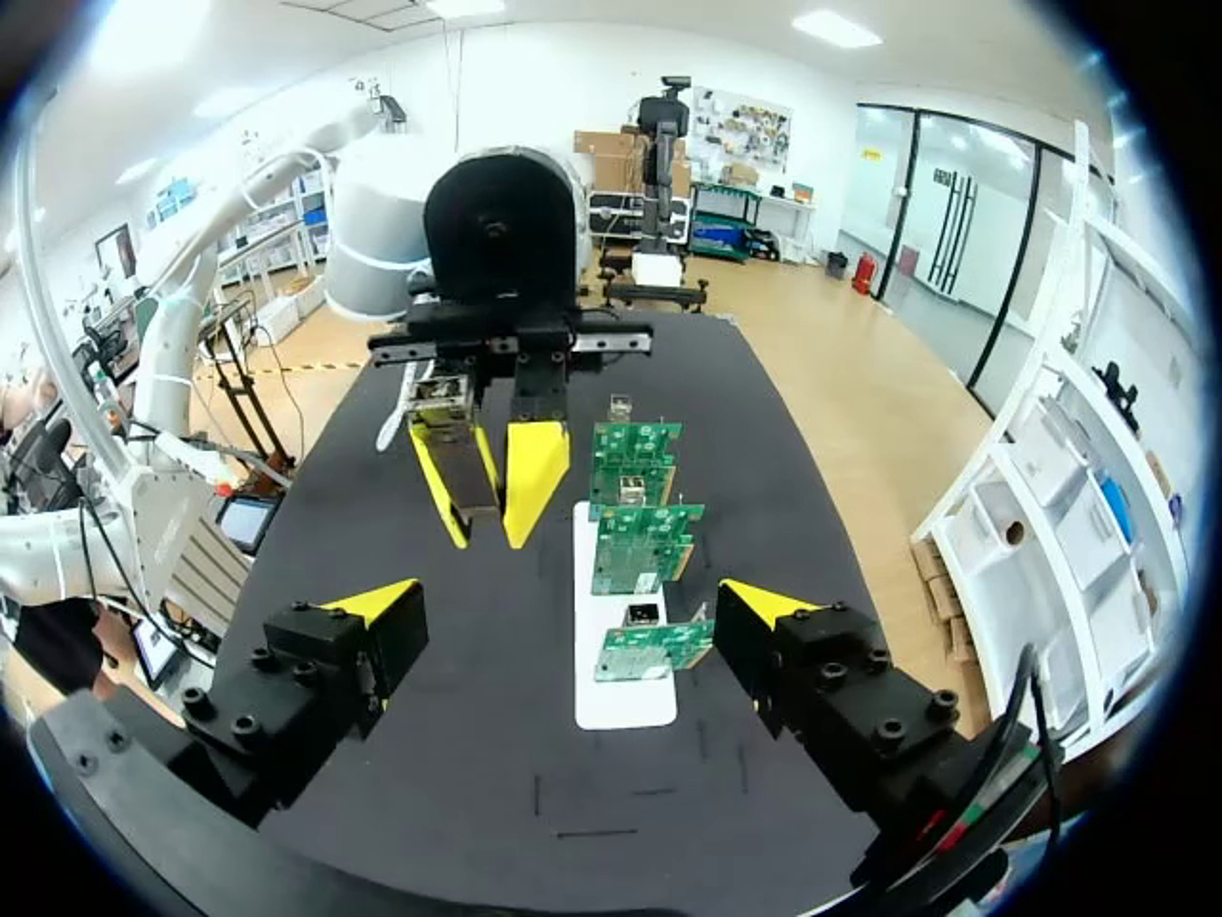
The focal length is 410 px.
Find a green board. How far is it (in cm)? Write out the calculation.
Position in the image: (642, 549)
Opposite edges: (596, 549), (692, 549)
Size in pixels = 692 - 596 = 96 px
True size ~ 6.8 cm
Distance from the camera = focal length * true size / size in pixels = 410 * 6.8 / 96 = 29.0 cm
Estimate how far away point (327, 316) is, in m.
2.563
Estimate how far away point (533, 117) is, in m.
3.016
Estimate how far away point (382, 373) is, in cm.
59.6
